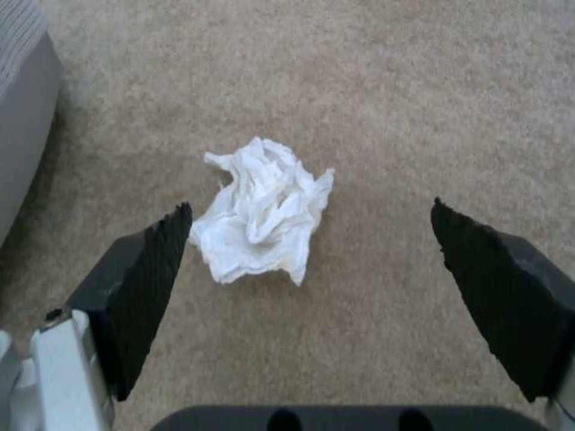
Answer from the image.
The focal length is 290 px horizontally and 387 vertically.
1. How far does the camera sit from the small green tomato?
I can't tell, because I don't see any small green tomato.
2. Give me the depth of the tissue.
19.3 cm.
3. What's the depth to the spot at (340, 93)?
28.1 cm.
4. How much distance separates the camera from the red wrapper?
I can't tell, because I don't see any red wrapper.
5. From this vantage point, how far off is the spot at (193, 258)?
22.4 cm.
